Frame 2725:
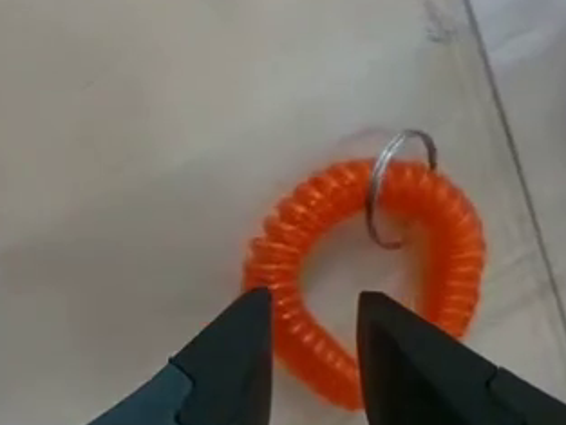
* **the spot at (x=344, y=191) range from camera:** 4.6 inches.
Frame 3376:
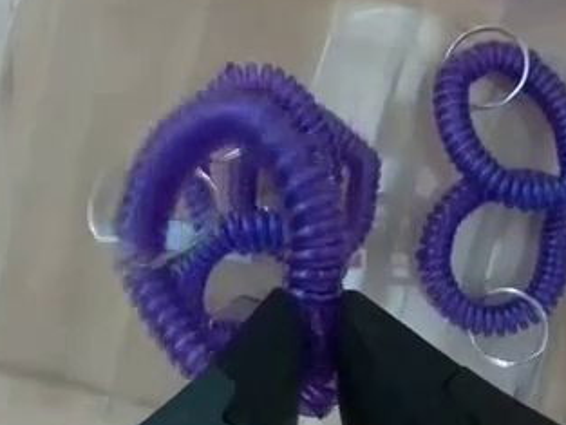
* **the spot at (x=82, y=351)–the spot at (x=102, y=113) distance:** 3.2 inches.
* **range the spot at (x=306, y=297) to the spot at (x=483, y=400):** 1.5 inches.
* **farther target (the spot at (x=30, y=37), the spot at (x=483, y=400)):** The spot at (x=30, y=37).
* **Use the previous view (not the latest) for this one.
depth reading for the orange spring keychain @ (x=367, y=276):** 5.2 inches.
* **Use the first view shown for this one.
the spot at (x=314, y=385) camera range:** 4.8 inches.
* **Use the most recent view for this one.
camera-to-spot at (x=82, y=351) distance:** 7.9 inches.
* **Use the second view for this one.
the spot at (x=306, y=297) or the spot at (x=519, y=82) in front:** The spot at (x=306, y=297).
